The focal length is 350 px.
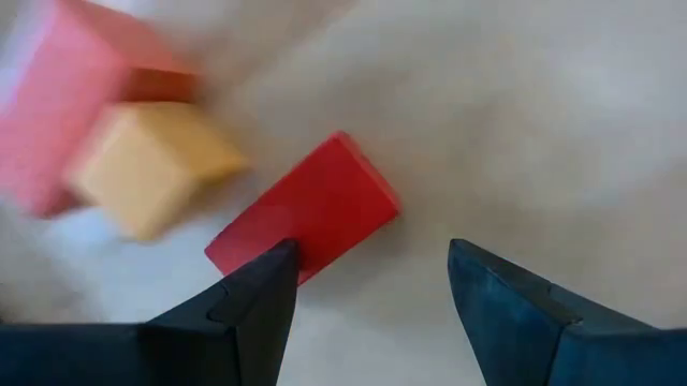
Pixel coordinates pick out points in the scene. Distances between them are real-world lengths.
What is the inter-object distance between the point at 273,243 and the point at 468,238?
0.205 ft

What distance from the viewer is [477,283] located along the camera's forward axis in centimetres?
8.8

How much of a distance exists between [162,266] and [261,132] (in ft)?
0.222

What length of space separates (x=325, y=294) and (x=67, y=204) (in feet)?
0.282

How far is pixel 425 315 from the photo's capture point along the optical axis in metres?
0.122

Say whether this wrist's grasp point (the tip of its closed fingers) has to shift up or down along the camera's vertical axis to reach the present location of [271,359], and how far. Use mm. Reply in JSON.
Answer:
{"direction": "down", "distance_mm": 18}

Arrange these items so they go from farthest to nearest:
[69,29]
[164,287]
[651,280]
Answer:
[164,287]
[651,280]
[69,29]

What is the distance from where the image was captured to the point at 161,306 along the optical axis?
0.457 feet

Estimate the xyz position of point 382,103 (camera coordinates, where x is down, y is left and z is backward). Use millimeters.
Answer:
(-28, -11, -106)

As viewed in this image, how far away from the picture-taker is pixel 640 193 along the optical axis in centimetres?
10.2

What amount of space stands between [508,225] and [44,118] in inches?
5.33

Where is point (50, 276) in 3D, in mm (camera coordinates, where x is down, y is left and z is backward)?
(34, 123, -144)

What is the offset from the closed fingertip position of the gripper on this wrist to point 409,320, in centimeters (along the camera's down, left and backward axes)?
(2.5, -1.3, -1.4)

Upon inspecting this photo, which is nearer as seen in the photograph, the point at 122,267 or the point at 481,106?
the point at 481,106

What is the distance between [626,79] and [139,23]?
0.475 feet

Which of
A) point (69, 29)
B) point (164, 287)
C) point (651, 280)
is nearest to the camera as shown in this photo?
point (69, 29)

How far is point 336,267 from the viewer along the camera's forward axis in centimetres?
12.3

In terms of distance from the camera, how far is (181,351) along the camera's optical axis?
4.2cm

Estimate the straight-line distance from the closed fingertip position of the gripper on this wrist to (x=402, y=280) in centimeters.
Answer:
1.7

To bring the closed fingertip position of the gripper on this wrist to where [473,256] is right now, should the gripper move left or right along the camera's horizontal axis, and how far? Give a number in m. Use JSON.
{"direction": "right", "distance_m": 0.024}

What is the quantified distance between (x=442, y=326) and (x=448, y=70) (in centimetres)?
8.5

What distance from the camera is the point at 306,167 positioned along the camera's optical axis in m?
0.097

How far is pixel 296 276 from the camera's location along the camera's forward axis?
0.099 meters

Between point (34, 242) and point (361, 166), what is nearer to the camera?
point (361, 166)

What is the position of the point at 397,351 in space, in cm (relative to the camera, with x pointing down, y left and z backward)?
(5.7, -1.9, -12.8)

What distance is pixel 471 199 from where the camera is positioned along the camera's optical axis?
110mm

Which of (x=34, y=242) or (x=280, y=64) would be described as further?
(x=34, y=242)
